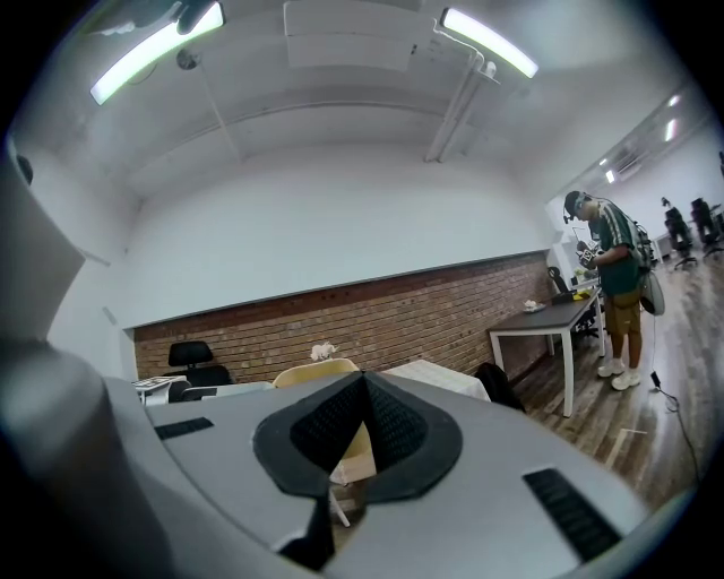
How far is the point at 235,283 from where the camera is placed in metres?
1.179

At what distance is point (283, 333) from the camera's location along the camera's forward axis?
1.277m

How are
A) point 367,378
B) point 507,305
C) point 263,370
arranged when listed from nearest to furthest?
point 367,378
point 263,370
point 507,305

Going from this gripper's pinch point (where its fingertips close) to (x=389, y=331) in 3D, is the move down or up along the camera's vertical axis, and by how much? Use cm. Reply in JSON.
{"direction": "down", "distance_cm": 30.6}

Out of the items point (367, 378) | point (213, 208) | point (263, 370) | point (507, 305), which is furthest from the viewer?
point (507, 305)

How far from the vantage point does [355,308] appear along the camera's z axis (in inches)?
55.03

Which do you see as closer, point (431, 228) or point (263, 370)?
point (263, 370)

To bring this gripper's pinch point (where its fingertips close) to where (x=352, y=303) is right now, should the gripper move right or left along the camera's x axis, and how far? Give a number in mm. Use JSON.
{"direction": "left", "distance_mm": 87}

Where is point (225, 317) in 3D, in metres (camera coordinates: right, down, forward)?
(-1.185, 0.246, 1.232)

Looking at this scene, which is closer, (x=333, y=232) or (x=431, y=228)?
(x=333, y=232)

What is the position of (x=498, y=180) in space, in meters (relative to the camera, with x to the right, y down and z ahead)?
(2.060, -1.661, 1.966)

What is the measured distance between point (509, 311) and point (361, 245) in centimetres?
180.6

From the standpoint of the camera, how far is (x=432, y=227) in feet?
5.021

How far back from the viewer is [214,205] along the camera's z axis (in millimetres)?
1299

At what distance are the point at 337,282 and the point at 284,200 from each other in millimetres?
934

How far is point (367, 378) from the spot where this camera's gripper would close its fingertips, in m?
0.011

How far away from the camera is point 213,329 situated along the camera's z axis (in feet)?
3.903

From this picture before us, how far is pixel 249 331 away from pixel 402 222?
1634 mm

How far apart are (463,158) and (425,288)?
6.994ft

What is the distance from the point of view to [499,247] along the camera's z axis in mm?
1619

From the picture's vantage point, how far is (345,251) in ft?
4.439

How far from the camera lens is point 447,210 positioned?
5.306 feet

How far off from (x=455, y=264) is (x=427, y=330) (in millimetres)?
671

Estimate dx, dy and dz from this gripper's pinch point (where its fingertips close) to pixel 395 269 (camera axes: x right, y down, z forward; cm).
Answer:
(26.3, -20.7, 126.6)

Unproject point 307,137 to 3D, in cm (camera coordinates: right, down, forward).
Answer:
(-63.3, -169.2, 149.8)

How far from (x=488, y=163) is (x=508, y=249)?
1650mm
